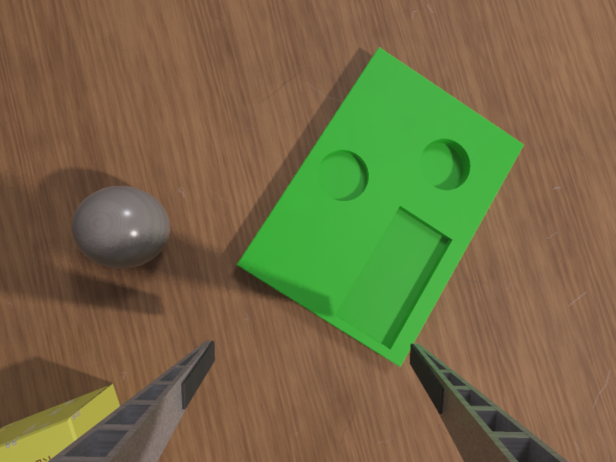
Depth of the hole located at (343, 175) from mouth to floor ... 4 millimeters
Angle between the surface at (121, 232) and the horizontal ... 25°
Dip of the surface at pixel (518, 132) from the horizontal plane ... 0°
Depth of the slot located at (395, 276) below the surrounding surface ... 4 millimeters
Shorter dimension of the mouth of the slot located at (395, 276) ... 36 millimeters
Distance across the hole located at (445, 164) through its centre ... 31 millimeters
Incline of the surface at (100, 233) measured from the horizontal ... 11°
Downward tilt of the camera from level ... 83°
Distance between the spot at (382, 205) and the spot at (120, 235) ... 130 millimeters
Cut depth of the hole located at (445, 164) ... 7 millimeters
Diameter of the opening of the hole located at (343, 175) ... 30 millimeters
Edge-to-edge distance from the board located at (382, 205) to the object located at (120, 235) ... 36 millimeters
